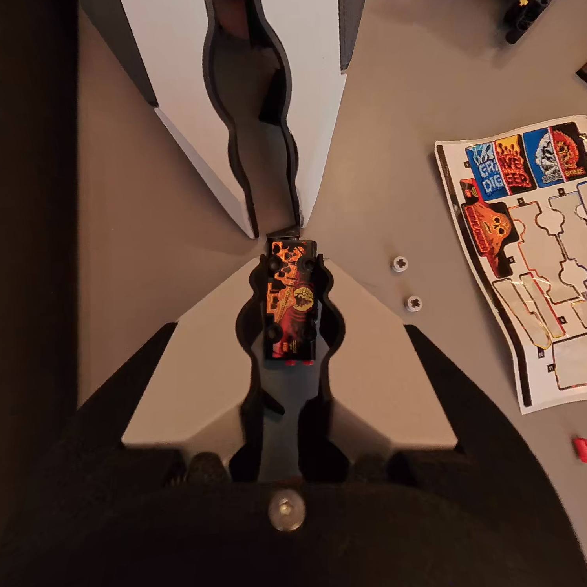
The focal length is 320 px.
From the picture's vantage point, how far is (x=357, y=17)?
0.337ft

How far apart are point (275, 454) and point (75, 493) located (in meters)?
0.099

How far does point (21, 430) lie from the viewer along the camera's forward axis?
4.71 inches

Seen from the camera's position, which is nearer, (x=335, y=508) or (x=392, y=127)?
(x=335, y=508)

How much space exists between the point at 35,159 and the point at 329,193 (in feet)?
0.446

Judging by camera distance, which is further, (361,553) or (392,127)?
(392,127)

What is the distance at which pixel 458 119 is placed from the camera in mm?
178

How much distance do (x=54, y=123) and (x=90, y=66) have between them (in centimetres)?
4.4

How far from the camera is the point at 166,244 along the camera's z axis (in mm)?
153

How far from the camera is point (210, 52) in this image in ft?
0.355

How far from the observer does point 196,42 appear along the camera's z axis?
10.2cm

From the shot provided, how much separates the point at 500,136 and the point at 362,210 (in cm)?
9.1

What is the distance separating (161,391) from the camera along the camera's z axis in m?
0.073

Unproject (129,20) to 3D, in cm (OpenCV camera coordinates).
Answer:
(-5.1, -8.5, 9.7)

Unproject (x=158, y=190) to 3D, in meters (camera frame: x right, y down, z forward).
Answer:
(-0.067, -0.052, 0.157)

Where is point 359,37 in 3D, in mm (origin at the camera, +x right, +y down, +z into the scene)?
(38, -149, 182)

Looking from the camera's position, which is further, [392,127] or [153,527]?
[392,127]

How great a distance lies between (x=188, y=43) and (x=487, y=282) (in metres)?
0.163

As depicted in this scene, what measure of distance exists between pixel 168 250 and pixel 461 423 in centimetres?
13.7

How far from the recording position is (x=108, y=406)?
0.069m

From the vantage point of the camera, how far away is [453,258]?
16.4 cm
